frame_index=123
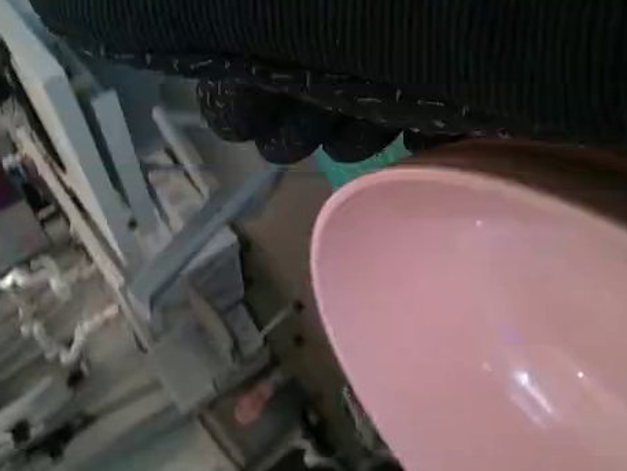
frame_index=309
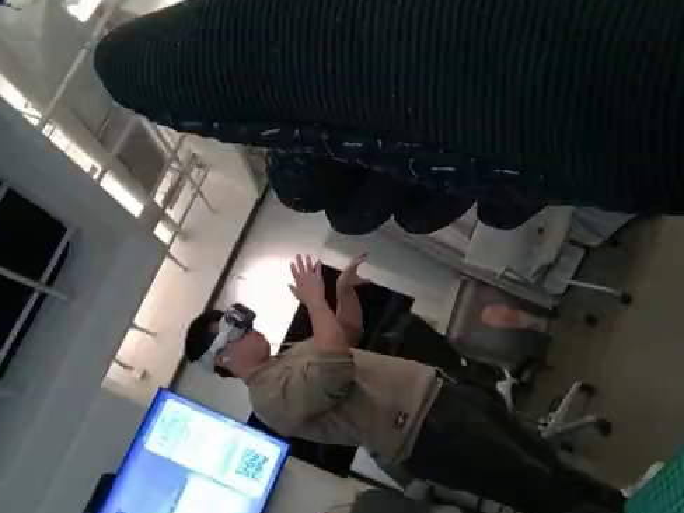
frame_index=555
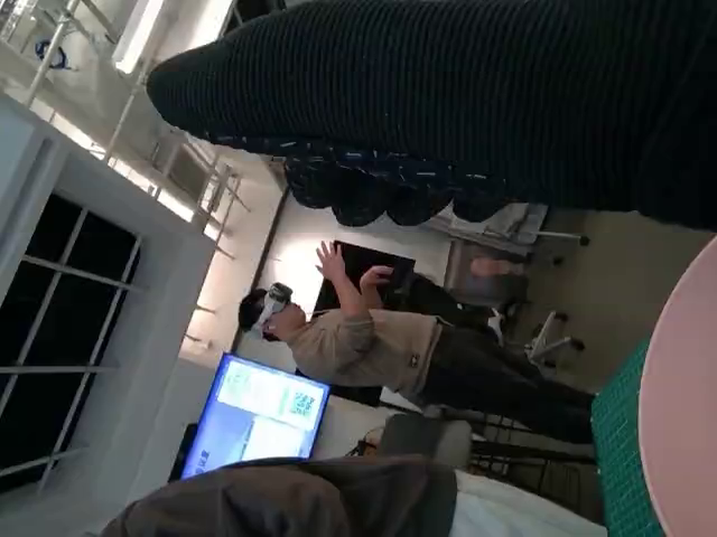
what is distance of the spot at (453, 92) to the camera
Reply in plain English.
The depth is 75mm.
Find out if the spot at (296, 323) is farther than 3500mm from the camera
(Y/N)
N
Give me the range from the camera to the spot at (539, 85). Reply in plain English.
Maybe 69mm.
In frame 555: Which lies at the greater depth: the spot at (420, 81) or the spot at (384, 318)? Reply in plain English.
My answer is the spot at (384, 318).
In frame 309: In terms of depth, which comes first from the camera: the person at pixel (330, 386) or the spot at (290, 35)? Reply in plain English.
It looks like the spot at (290, 35) is nearer.
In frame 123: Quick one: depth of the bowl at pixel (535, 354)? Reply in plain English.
Maybe 164mm.
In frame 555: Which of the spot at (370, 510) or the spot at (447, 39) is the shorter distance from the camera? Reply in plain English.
Looks like the spot at (447, 39).
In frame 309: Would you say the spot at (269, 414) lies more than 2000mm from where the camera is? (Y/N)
N
